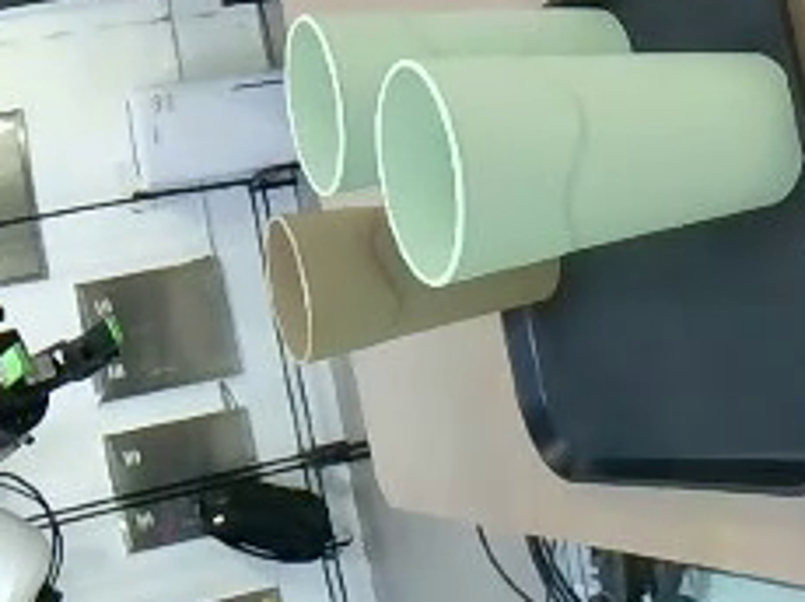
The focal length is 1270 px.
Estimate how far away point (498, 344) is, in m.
0.853
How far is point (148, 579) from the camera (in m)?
4.264
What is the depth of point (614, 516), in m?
0.747
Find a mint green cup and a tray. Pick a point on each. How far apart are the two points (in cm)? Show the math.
Mint green cup: at (516, 155), depth ≈ 43.8 cm
Tray: at (687, 362), depth ≈ 62.9 cm
Gap in the image plane ≈ 10.8 cm
Depth gap = 62.9 - 43.8 = 19.1 cm
Total distance = √(gap in the image plane² + depth gap²) = √(10.8² + 19.1²) = 21.9 cm
